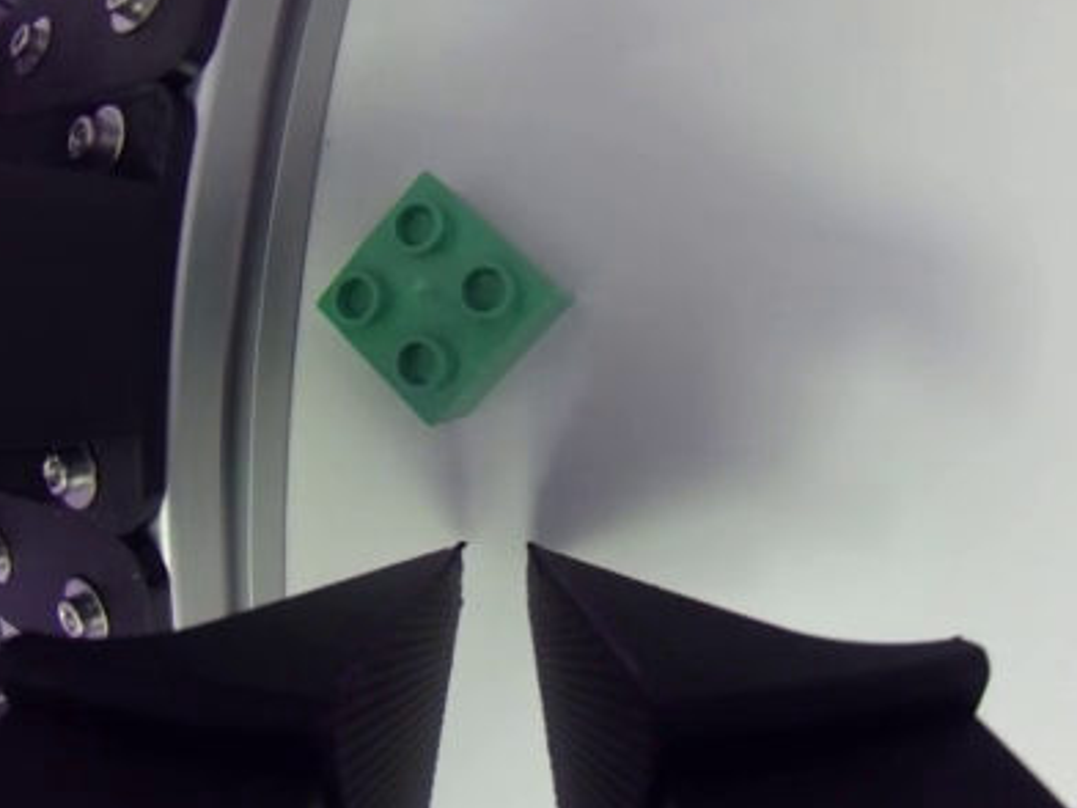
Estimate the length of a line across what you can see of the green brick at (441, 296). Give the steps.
Actual size ≈ 3.2 cm
Endpoints: (375, 370), (499, 233)
Size in pixels = sqrt((499 - 375)^2 + (370 - 233)^2) = 185 px
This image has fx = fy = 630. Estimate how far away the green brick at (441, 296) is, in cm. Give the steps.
Depth = focal length * actual size / size in pixels = 630 * 3.2 / 185 = 10.9 cm
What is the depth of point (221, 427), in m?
0.12
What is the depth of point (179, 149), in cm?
8.9
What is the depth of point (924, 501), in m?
0.10
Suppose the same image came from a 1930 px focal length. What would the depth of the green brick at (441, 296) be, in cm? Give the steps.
Depth = focal length * actual size / size in pixels = 1930 * 3.2 / 185 = 33.4 cm
